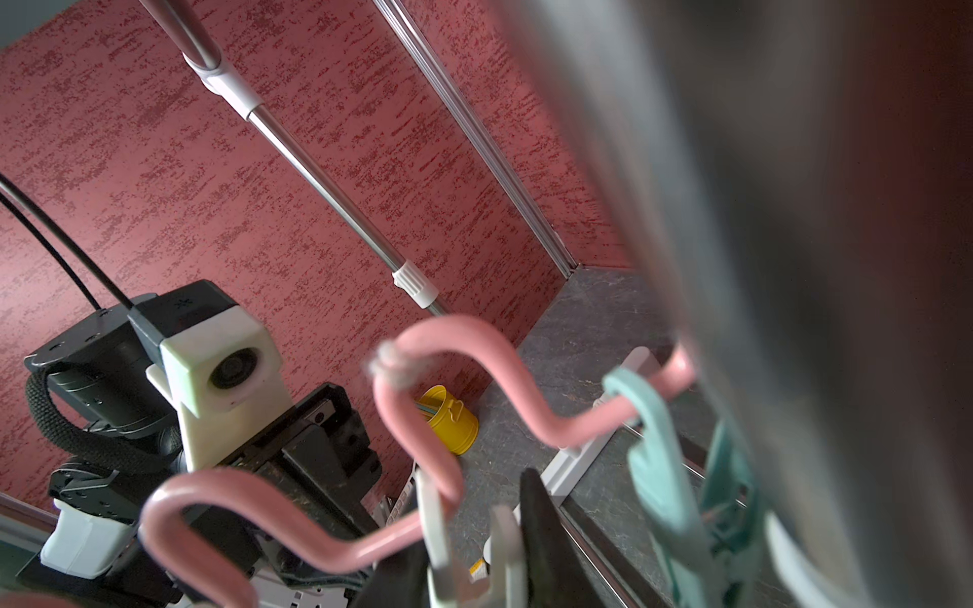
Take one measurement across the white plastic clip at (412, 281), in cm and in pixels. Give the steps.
True size: about 5.0 cm
Opposite edges: (399, 268), (432, 302)
Size in pixels = sqrt((432 - 399)^2 + (302 - 268)^2) = 47 px
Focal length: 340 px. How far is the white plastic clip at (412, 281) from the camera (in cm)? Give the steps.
Depth = focal length * true size / size in pixels = 340 * 5.0 / 47 = 36.2 cm
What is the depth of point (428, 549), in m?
0.069
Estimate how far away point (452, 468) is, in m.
0.074
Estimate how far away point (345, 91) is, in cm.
68.6
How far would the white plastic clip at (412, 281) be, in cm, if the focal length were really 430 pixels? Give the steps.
Depth = focal length * true size / size in pixels = 430 * 5.0 / 47 = 45.7 cm
